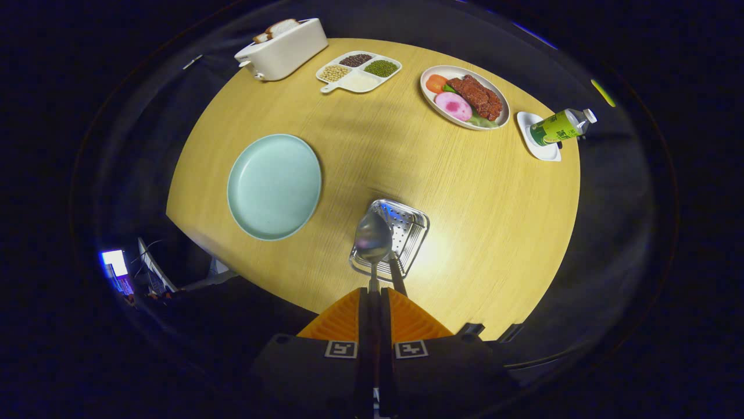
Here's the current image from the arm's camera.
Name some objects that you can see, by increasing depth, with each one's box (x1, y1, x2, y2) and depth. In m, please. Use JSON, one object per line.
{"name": "brown meat", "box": [447, 74, 502, 121], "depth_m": 0.252}
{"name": "white divided dish", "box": [316, 51, 402, 93], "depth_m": 0.292}
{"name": "metal tray", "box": [349, 199, 430, 282], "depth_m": 0.296}
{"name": "light green plate", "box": [227, 134, 321, 241], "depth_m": 0.306}

